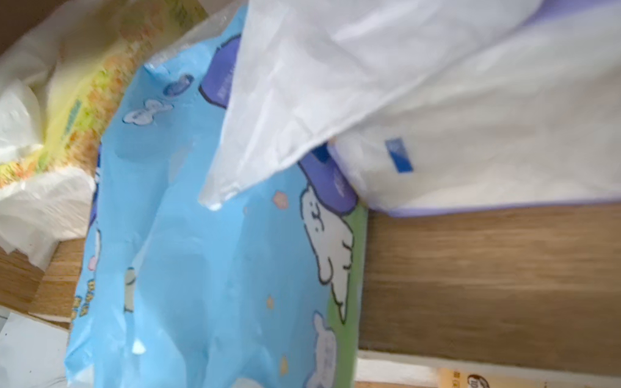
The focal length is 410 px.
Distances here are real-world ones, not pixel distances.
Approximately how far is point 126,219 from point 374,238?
7.6 cm

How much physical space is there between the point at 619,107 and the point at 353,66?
45 mm

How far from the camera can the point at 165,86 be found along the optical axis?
0.480 feet

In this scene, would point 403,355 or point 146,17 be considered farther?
point 146,17

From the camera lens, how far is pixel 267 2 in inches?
3.60

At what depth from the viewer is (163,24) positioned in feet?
0.65

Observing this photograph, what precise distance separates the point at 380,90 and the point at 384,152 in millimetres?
28

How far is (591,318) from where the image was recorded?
3.88 inches

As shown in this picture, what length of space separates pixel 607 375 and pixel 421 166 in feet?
0.19

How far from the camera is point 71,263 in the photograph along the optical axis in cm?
21.6

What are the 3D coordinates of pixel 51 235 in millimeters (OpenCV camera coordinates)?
(-149, 22, 221)

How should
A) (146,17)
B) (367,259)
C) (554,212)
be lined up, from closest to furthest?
(554,212) → (367,259) → (146,17)

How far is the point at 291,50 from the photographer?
0.279 feet

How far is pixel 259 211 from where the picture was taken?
93 millimetres

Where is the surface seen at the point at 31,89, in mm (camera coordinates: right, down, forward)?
(-137, -47, 190)

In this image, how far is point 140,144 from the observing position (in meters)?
0.13

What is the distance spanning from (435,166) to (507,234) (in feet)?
0.10

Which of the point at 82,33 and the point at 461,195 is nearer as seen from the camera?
the point at 461,195

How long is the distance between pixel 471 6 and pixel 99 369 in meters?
0.10

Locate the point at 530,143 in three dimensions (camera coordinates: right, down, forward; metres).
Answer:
(0.045, -0.009, 0.091)

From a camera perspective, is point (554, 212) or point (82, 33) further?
point (82, 33)

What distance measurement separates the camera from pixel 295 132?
0.09m

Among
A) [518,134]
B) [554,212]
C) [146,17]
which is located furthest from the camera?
[146,17]
